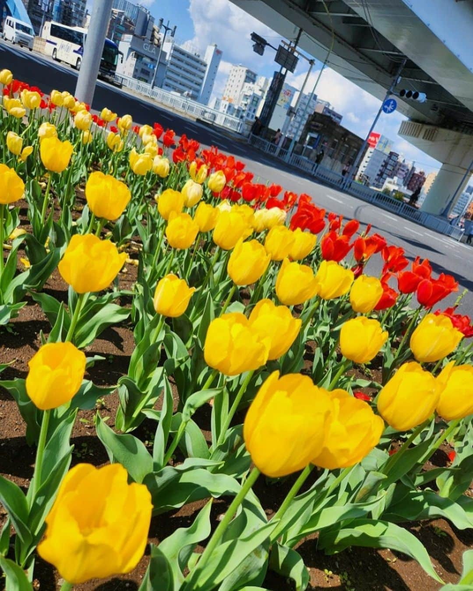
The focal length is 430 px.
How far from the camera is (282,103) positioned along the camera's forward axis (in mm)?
63969

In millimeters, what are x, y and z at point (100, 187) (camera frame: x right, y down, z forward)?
(-533, -423, 1688)

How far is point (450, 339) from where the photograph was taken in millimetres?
1543

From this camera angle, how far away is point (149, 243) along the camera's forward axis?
2756mm

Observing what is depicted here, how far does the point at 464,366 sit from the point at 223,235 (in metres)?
1.07

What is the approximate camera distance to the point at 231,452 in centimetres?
146

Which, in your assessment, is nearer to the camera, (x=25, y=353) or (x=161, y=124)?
(x=25, y=353)

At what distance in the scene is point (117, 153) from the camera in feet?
14.1

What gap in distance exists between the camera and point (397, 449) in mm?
2281

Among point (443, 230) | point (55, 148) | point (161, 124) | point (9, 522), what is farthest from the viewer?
point (443, 230)

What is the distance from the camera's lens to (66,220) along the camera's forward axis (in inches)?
102

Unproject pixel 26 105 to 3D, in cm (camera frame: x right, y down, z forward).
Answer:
(-167, -152, 343)

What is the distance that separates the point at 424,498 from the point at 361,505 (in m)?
0.45

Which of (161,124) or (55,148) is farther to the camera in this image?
(161,124)

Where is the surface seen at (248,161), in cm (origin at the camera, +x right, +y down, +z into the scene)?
(41, -453, 1452)

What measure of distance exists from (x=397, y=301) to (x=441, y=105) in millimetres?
30666

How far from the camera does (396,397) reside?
1.06 m

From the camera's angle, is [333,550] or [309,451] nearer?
[309,451]

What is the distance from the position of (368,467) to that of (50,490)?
3.50 ft

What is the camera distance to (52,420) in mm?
1257

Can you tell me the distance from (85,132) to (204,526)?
3344mm

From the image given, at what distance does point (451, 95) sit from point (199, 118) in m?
16.0

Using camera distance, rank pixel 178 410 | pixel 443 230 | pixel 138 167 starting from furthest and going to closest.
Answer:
1. pixel 443 230
2. pixel 138 167
3. pixel 178 410
